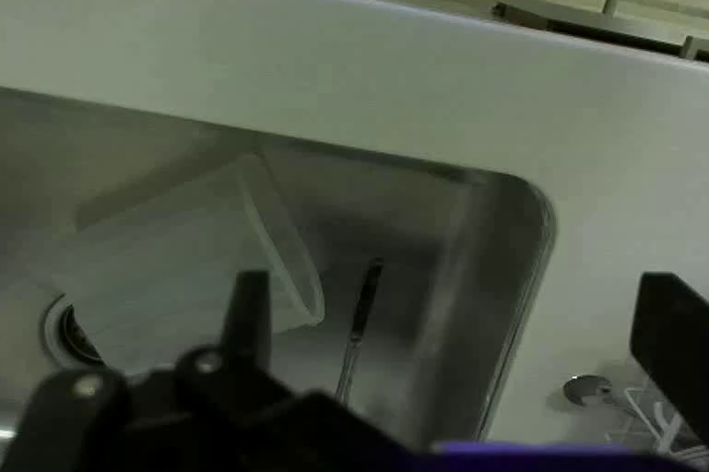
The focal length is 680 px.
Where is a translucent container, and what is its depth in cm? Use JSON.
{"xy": [147, 267], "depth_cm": 60.2}
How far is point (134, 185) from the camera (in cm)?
64.6
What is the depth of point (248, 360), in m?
0.12
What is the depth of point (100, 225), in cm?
63.7
